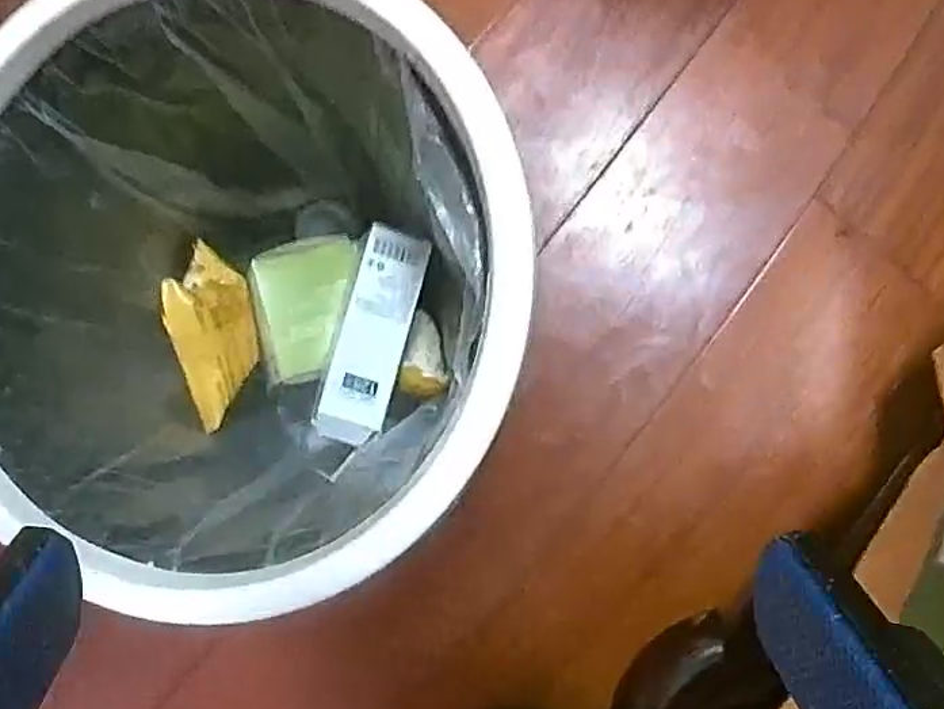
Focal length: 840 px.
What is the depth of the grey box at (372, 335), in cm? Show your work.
Real size ≈ 11.2 cm
Endpoints: (342, 442), (402, 234)
Apparent size = sqrt((402 - 342)^2 + (442 - 234)^2) = 216 px
Distance from the camera = focal length * real size / apparent size = 840 * 11.2 / 216 = 43.6 cm
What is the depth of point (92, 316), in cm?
40.7
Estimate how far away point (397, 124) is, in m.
0.337
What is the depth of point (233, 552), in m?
0.300
